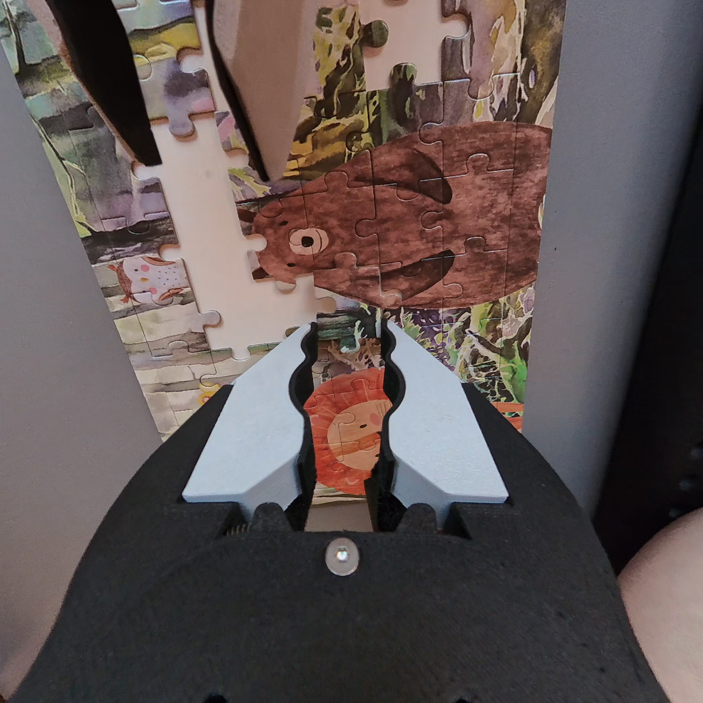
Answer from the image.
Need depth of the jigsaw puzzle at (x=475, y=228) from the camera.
The jigsaw puzzle at (x=475, y=228) lies at roughly 14.0 cm from the camera.

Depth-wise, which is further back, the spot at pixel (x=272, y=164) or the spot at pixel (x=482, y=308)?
Between the spot at pixel (x=272, y=164) and the spot at pixel (x=482, y=308), the object deeper in the scene is the spot at pixel (x=482, y=308).

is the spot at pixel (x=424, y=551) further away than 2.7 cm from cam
Yes.

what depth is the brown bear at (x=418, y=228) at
The brown bear at (x=418, y=228) lies at roughly 13.9 cm from the camera.

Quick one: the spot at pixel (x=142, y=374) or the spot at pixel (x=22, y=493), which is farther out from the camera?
For the spot at pixel (x=22, y=493) versus the spot at pixel (x=142, y=374), the deeper object is the spot at pixel (x=22, y=493).

